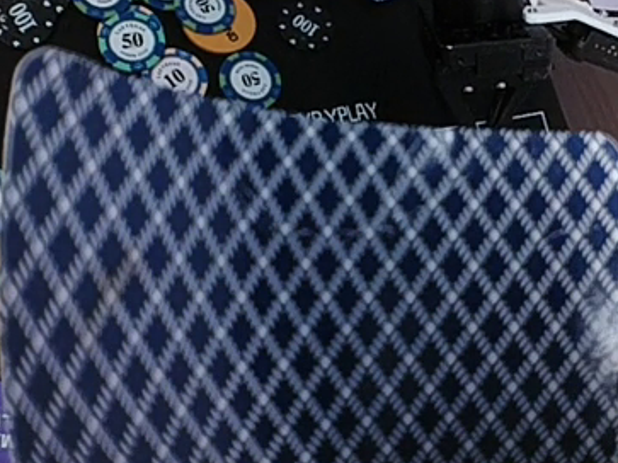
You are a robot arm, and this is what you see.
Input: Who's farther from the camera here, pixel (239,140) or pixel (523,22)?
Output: Pixel (523,22)
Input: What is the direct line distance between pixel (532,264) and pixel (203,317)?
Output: 0.032 meters
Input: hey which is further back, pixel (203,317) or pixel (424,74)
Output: Pixel (424,74)
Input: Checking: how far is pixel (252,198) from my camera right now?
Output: 0.053 meters
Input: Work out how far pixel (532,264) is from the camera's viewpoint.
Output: 0.055 meters
